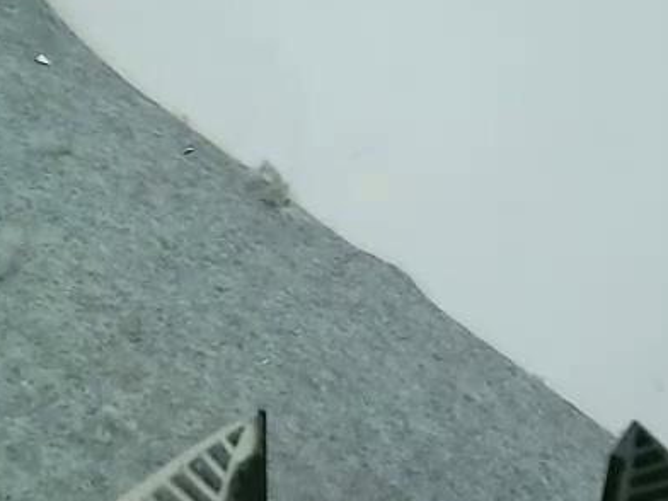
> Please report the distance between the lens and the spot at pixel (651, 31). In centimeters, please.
39.8
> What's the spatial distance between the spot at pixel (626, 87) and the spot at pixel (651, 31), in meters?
0.029
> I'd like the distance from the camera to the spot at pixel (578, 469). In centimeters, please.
32.6
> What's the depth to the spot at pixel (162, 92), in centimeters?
50.4
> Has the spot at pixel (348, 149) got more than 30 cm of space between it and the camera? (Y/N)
Y
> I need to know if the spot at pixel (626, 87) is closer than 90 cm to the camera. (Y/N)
Y
